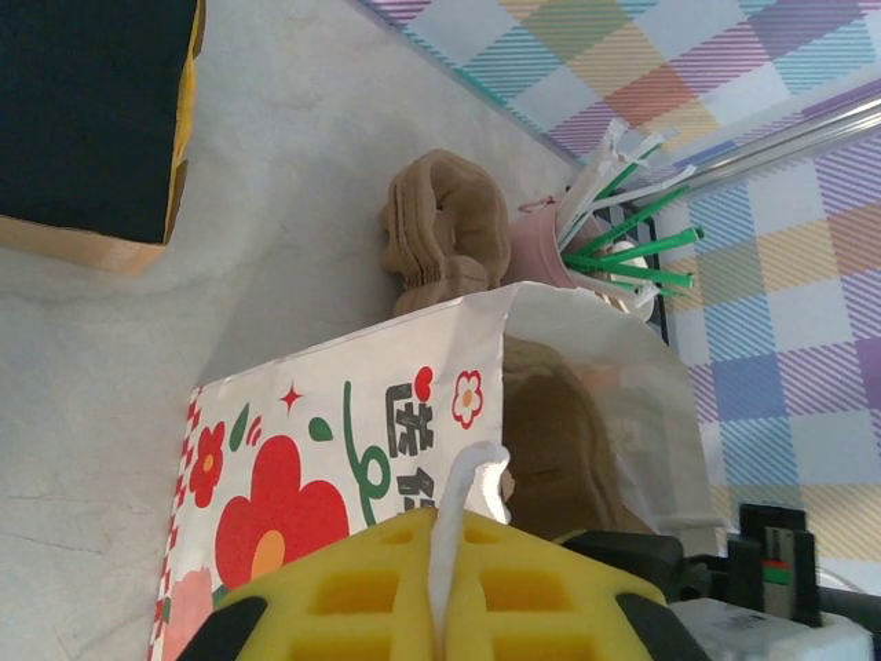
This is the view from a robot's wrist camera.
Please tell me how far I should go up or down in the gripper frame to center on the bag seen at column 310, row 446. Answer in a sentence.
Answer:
For the arm to point straight at the bag seen at column 310, row 446, its up/down shift in the end effector's frame is 5.0 centimeters down.
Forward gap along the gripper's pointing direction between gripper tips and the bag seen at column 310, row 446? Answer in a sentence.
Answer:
The approach-axis offset between the TCP and the bag seen at column 310, row 446 is 8.9 centimeters.
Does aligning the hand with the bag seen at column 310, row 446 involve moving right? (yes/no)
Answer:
no
